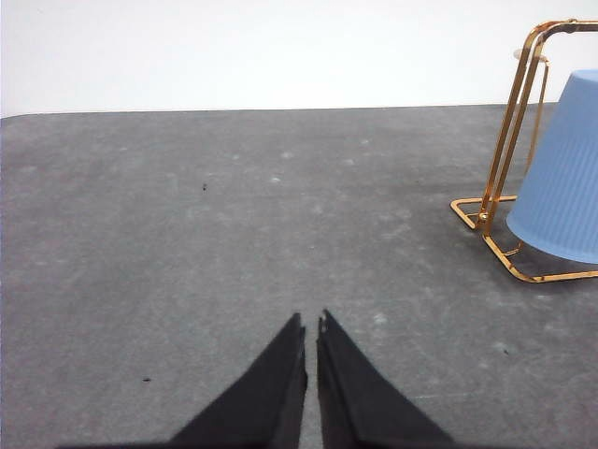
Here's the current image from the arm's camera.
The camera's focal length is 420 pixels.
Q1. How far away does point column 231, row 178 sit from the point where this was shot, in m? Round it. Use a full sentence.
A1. Point column 231, row 178 is at a depth of 0.48 meters.

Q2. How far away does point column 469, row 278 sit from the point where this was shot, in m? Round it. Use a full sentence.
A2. Point column 469, row 278 is at a depth of 0.33 meters.

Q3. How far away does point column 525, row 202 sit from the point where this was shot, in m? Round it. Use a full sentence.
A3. Point column 525, row 202 is at a depth of 0.30 meters.

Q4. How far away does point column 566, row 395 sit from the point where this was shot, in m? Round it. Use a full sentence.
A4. Point column 566, row 395 is at a depth of 0.24 meters.

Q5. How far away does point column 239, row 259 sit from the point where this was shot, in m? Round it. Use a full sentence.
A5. Point column 239, row 259 is at a depth of 0.35 meters.

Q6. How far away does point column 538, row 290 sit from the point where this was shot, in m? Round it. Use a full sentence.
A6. Point column 538, row 290 is at a depth of 0.32 meters.

